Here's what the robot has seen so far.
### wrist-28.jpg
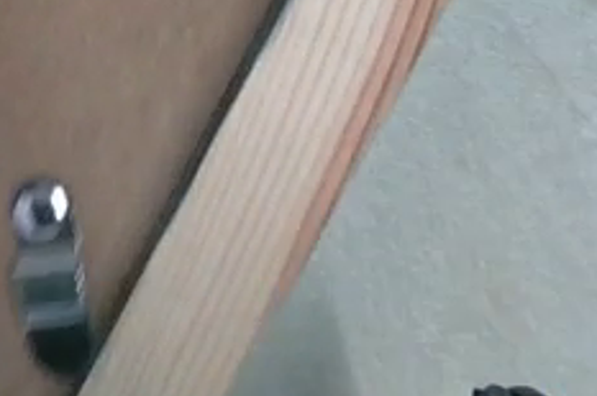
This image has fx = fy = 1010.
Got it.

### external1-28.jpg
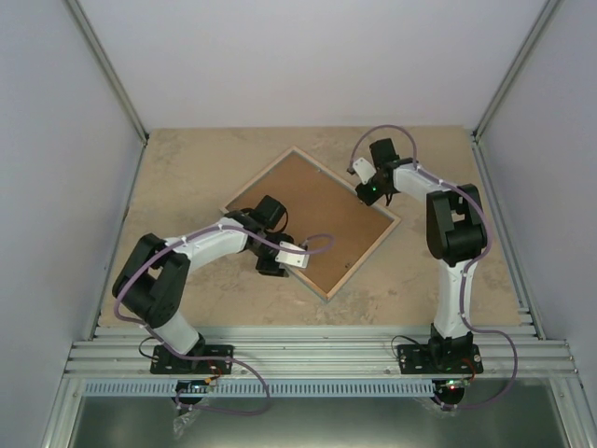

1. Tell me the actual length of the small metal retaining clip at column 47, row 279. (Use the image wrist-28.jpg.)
around 1.0 inches
